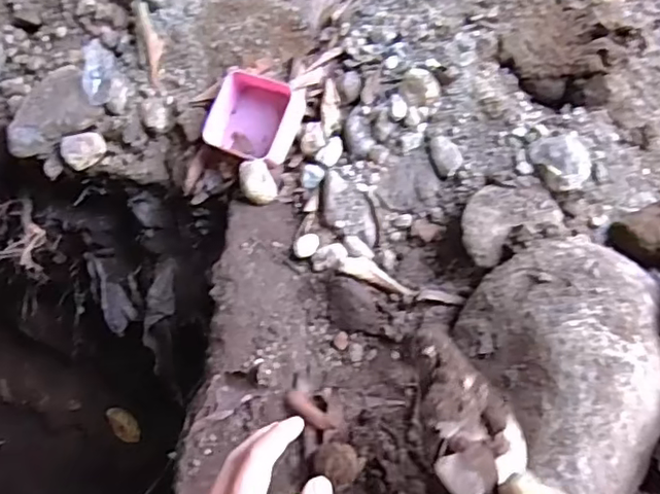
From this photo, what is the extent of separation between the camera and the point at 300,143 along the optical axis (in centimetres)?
85.4

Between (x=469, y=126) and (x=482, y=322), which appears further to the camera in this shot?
(x=469, y=126)

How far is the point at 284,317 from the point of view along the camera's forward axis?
75.2cm

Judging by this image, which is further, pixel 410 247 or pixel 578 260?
pixel 410 247

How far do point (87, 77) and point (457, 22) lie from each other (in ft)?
1.838

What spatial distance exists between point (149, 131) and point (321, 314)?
397 millimetres

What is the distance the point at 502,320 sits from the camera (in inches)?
24.88

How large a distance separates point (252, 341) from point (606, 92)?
0.550 meters

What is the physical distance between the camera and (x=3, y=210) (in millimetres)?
1065

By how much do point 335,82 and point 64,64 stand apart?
1.457ft

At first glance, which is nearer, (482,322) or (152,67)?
(482,322)

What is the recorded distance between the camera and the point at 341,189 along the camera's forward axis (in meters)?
0.808

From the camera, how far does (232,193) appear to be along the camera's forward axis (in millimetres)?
860

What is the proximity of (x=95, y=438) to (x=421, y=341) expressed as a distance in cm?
122.4

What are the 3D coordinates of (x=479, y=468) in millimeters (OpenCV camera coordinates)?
(105, 157, 462)

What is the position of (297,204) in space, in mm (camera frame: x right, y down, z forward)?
(-46, -60, 832)

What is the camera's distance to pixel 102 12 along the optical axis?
0.971m

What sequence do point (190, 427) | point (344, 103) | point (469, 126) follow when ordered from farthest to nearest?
point (344, 103), point (469, 126), point (190, 427)

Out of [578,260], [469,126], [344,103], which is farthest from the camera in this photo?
[344,103]

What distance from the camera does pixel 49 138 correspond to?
0.931 m

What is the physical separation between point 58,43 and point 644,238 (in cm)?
89.4

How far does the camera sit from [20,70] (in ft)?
3.266

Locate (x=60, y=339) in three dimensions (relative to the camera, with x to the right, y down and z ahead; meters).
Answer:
(-0.576, 0.192, 1.306)
